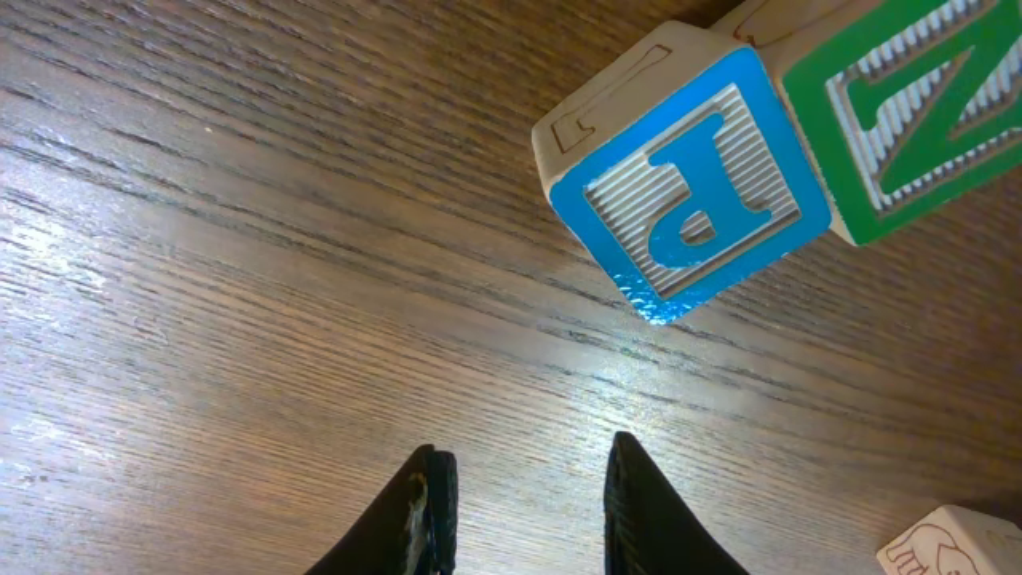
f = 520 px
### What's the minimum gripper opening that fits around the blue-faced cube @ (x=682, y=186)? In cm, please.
Around 3.0 centimeters

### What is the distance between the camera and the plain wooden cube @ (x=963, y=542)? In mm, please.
Around 145 millimeters

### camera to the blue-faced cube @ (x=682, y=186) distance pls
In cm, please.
Around 6.7 centimeters

